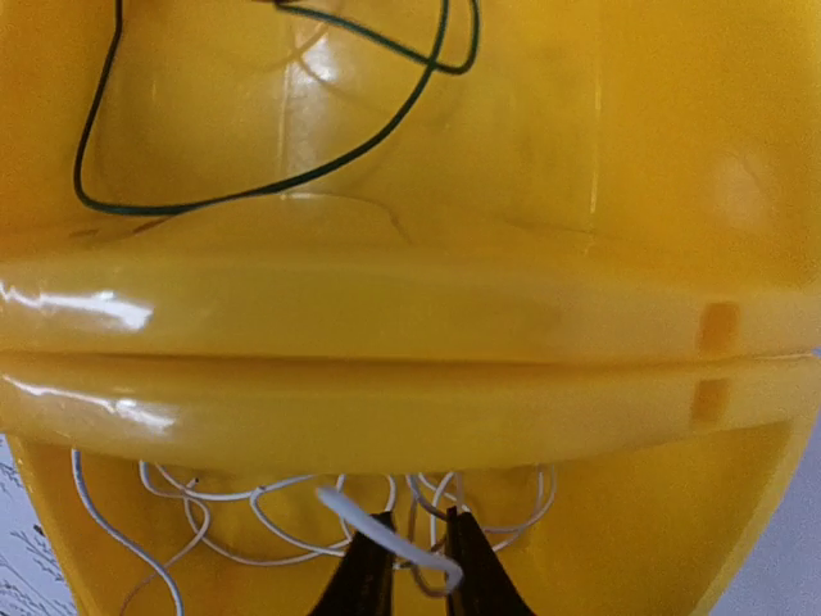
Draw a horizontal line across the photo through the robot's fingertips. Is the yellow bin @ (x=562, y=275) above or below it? above
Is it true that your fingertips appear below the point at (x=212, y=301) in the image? yes
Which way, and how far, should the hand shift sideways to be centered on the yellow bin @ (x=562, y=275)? 1.3 cm to the right
